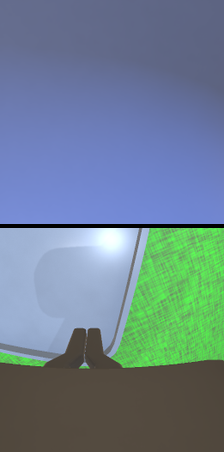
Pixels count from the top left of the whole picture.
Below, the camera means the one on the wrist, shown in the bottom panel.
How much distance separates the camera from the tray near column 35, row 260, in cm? 11.4 cm
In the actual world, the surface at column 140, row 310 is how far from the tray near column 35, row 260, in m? 0.115 m
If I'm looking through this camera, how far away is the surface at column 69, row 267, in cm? 12.3 cm
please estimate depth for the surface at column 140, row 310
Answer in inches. 6.2 in
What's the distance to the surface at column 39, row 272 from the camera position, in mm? 121 mm
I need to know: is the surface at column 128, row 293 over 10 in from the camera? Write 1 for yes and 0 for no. 0
